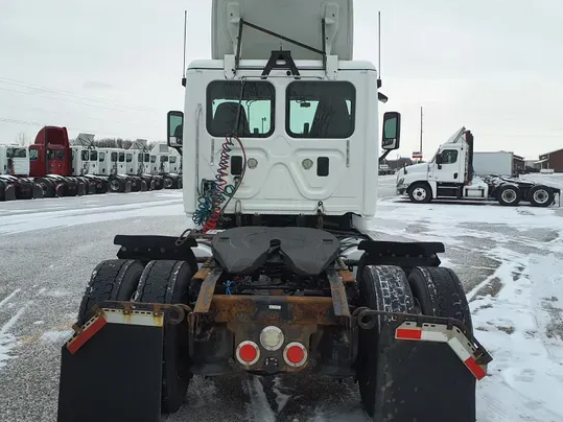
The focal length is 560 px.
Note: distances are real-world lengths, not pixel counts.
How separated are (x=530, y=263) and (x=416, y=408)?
324 inches

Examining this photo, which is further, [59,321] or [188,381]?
[59,321]

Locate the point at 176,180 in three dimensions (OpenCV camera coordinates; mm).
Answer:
(-7819, -2284, 41782)

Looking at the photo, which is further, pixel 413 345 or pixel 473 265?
pixel 473 265

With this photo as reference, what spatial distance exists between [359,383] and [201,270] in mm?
1436

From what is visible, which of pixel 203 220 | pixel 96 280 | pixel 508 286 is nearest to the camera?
pixel 96 280

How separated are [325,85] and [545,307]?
4319 mm

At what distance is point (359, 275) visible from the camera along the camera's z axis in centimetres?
429

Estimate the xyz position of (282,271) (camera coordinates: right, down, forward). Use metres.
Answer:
(0.01, 0.47, 4.45)

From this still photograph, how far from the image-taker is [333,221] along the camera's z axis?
5763 mm

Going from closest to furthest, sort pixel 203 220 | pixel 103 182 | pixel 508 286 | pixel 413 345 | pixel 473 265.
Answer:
1. pixel 413 345
2. pixel 203 220
3. pixel 508 286
4. pixel 473 265
5. pixel 103 182

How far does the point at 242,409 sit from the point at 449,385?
157 cm

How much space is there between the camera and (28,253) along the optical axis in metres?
10.9

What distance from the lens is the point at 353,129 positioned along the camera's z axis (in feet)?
17.5

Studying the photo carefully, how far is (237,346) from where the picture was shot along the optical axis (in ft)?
11.3

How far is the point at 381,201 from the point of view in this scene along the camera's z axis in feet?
90.6

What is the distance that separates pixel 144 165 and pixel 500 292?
34.0m

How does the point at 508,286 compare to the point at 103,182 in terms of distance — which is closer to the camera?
the point at 508,286

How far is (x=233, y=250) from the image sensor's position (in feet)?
13.4

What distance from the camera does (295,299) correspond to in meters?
3.43

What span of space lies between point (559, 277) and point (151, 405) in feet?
26.3

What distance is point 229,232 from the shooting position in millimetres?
4500

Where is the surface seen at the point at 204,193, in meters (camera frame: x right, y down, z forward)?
(-0.74, -0.16, 5.40)
